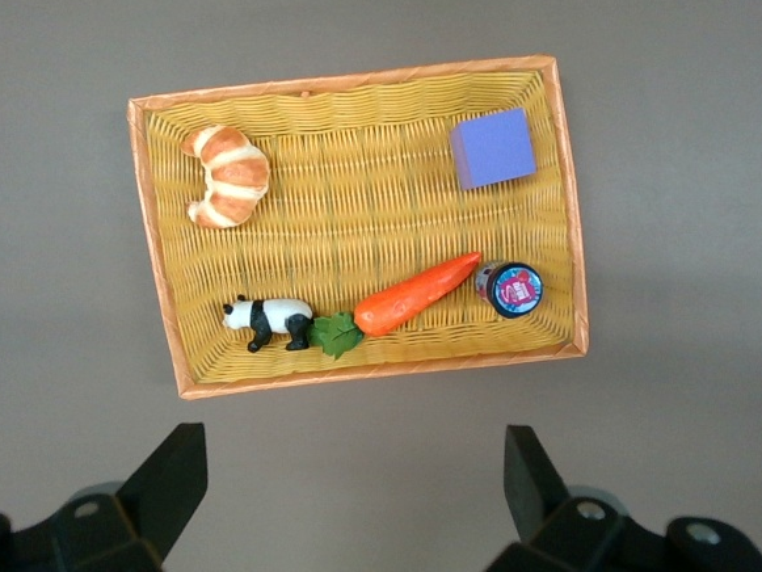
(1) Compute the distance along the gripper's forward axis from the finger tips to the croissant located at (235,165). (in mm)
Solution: 329
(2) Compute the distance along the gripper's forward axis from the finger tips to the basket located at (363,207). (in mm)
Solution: 372
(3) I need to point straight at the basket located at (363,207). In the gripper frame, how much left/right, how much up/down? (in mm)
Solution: left 14 / up 87
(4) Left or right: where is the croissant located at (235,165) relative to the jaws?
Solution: left
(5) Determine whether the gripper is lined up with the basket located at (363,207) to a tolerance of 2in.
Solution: Nope
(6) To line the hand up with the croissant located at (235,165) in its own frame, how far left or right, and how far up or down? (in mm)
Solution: left 134 / up 126
